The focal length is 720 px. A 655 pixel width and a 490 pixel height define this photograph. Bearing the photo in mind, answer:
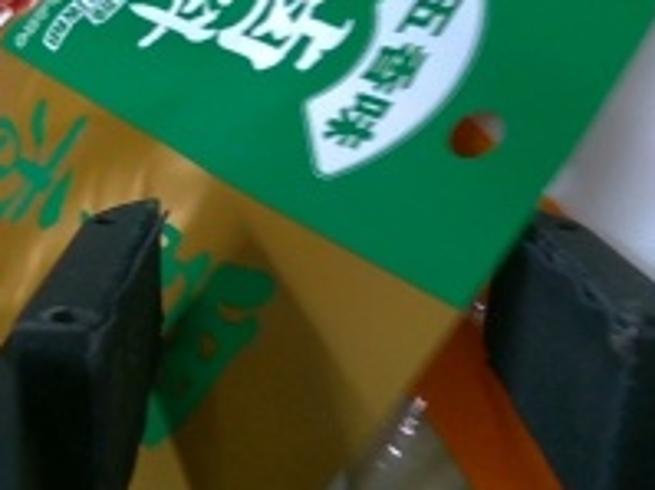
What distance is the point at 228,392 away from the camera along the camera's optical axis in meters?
0.091

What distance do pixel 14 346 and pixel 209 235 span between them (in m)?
0.045

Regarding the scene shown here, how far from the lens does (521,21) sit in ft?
0.354

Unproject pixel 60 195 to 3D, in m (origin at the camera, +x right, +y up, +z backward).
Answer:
(-0.052, 0.009, -0.134)

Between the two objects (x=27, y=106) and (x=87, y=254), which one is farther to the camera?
(x=27, y=106)

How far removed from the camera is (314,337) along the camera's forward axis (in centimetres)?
10.5

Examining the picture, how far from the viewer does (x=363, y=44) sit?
0.118 meters

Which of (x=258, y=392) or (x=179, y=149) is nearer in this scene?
(x=258, y=392)

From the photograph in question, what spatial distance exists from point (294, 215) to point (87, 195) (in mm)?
40

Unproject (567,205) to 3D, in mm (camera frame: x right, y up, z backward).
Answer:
(31, 5, -95)

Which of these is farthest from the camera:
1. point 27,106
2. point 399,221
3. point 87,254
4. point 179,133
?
point 27,106

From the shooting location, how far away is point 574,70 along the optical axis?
0.103 metres

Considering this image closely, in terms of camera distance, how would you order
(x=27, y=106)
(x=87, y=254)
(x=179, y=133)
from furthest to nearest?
(x=27, y=106) → (x=179, y=133) → (x=87, y=254)

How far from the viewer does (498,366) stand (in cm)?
9.3

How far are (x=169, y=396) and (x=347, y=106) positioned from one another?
0.053 metres

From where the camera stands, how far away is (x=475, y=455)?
109 millimetres

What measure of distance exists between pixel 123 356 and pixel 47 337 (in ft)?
0.037

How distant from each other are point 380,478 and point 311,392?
21mm

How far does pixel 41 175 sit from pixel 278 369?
2.69 inches

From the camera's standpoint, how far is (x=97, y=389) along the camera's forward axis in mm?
69

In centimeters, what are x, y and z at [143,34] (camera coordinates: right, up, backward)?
(-3.8, 4.3, -14.1)

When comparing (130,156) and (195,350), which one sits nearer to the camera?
(195,350)

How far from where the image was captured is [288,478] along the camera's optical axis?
8.5 centimetres
